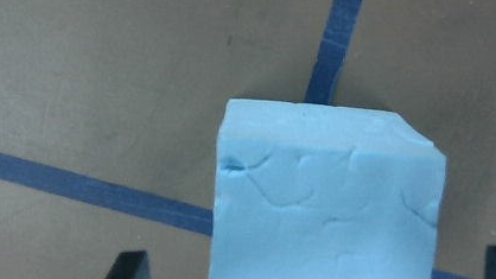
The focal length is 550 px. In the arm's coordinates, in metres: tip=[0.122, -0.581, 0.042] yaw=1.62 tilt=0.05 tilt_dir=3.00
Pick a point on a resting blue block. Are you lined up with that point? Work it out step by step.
Resting blue block: pixel (330, 191)
Spot straight below the gripper: (313, 260)
Gap right in the picture ≈ 0.004 m
Gap up in the picture ≈ 0.026 m
Picture right, in the arm's axes = (cos(yaw), sin(yaw)) = (cos(1.62), sin(1.62)) = (-0.049, 0.999)
Picture up, in the arm's axes = (-sin(yaw), cos(yaw)) = (-0.999, -0.049)
Move = gap right * picture right + gap up * picture up = 0.004 * (-0.049, 0.999) + 0.026 * (-0.999, -0.049) = (-0.026, 0.003) m
Goal = tip + move = (0.122, -0.581) + (-0.026, 0.003) = (0.096, -0.578) m
Distance to move = sqrt((-0.026)^2 + 0.003^2) = 0.026 m
Lined up (within 0.02 m)? 0.026 >= 0.02, so no
